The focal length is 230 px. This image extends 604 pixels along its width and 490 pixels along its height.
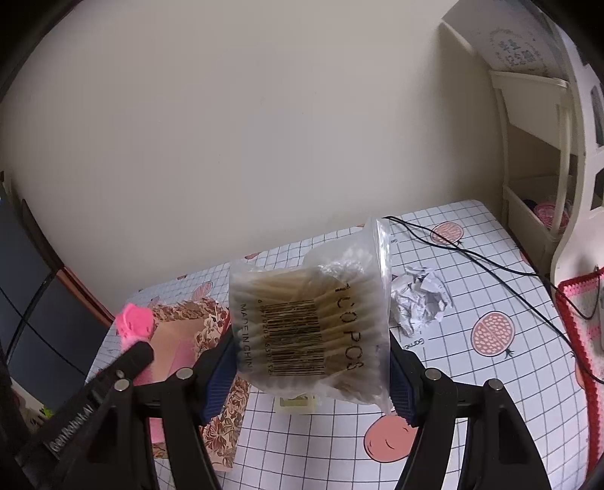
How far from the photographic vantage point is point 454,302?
0.276 metres

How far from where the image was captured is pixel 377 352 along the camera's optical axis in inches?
3.37

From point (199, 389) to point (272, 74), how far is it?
0.483 meters

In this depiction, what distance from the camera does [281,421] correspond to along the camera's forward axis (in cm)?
25.4

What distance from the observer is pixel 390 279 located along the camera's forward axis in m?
0.095

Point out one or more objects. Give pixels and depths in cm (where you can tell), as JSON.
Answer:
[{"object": "thin black cable", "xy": [483, 256]}, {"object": "white grid-patterned cloth", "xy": [472, 287], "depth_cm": 27.7}]

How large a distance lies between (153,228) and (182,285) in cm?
21.6

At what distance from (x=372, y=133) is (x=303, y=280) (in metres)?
0.411

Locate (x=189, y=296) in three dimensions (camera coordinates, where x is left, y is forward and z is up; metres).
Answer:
(0.317, 0.573, -0.082)

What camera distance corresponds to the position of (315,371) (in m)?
0.091

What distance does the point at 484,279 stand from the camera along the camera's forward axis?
10.82 inches

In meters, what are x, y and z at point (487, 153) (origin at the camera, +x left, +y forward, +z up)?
(-0.398, 0.345, 0.247)

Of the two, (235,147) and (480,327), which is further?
(235,147)

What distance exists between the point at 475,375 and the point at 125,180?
0.904 metres

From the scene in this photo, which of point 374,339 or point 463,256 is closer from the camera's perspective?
point 374,339

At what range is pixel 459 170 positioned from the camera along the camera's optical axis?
0.393 metres

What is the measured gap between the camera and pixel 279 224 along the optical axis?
562 mm

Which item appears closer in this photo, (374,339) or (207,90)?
(374,339)
